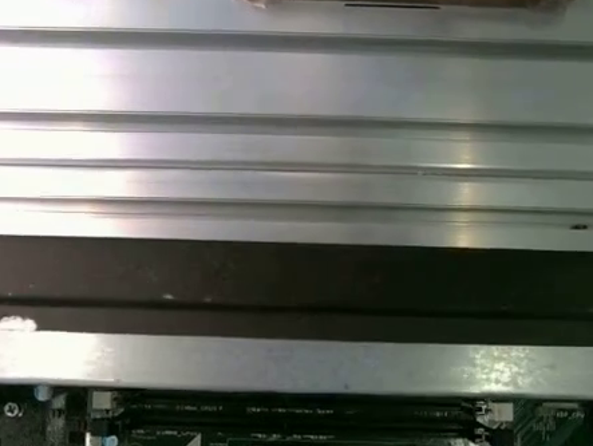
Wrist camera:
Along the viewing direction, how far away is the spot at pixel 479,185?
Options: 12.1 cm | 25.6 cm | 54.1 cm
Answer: 25.6 cm
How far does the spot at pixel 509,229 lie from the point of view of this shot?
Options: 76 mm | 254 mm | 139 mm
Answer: 254 mm
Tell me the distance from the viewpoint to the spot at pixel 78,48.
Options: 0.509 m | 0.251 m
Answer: 0.251 m
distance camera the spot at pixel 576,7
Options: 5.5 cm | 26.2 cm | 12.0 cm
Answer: 26.2 cm
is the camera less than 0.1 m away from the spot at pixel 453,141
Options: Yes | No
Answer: No
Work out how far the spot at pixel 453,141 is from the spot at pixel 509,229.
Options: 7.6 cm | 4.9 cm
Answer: 4.9 cm
